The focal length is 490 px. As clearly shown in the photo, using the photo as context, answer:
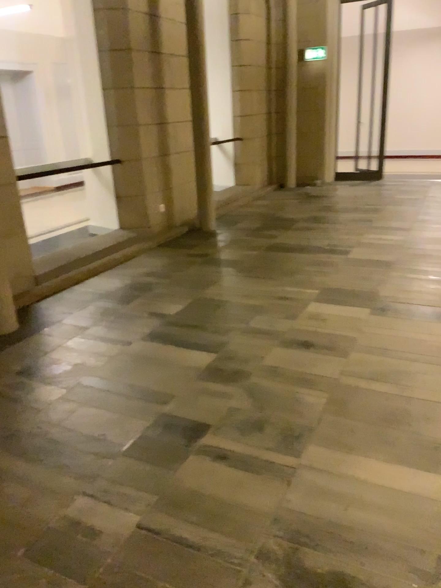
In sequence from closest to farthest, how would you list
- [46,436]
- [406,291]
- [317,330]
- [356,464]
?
[356,464] → [46,436] → [317,330] → [406,291]

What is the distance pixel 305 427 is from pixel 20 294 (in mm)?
2826

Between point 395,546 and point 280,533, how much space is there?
1.29ft

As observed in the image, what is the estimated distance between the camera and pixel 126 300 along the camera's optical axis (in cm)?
401

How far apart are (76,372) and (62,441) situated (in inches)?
26.1

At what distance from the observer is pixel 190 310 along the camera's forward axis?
3764mm

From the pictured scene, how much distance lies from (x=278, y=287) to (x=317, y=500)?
2.40 meters

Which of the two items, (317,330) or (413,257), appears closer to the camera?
(317,330)

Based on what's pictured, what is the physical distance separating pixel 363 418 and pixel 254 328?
1171mm

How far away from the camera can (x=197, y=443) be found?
2.26 metres

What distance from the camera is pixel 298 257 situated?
4895 millimetres

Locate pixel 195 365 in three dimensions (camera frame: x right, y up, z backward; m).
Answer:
(-0.15, -0.47, -2.96)

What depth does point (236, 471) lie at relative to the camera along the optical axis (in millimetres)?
2076

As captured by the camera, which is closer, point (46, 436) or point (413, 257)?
point (46, 436)

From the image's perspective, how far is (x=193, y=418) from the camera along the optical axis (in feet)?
8.05

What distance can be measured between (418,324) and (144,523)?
2.34 m

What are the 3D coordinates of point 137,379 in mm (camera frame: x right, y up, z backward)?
(-471, -527, -2830)

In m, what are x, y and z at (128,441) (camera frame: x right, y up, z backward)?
(-0.42, -0.72, -2.30)

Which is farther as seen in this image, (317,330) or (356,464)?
(317,330)

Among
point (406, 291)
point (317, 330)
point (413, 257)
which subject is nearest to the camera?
point (317, 330)

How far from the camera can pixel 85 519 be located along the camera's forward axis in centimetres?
185

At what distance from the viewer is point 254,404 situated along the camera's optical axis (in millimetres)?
2541

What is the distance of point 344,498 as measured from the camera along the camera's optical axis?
190 cm
